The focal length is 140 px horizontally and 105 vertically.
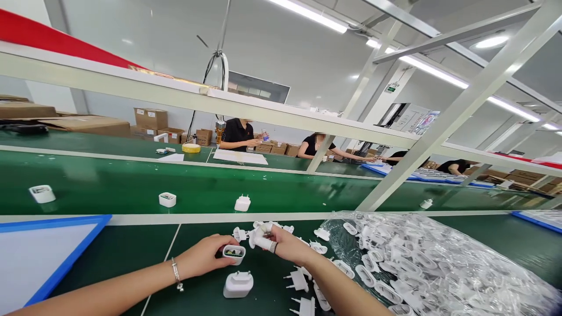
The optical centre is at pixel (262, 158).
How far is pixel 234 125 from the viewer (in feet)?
4.174

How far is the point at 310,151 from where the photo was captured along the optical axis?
1609 mm

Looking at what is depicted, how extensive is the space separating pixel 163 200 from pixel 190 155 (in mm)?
597

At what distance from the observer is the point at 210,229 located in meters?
0.454

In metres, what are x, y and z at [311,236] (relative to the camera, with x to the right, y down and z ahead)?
(0.151, 0.321, 0.435)

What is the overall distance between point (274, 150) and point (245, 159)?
3.152 m

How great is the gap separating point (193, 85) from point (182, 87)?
21mm

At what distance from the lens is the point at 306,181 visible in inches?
43.05

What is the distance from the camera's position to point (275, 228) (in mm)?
310

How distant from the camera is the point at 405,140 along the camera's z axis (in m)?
0.456

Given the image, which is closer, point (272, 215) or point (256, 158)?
point (272, 215)

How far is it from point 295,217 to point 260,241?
0.220 metres

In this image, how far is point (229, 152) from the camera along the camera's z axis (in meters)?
1.091

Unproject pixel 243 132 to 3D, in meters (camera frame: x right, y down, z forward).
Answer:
(-0.195, -0.344, 1.357)

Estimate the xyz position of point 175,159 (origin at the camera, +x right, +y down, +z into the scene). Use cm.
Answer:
(-51.8, 0.1, 82.2)

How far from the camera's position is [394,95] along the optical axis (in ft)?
13.417

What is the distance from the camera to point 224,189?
96.6 cm

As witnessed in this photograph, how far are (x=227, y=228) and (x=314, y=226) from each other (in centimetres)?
28.8

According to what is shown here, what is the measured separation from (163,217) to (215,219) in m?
0.155
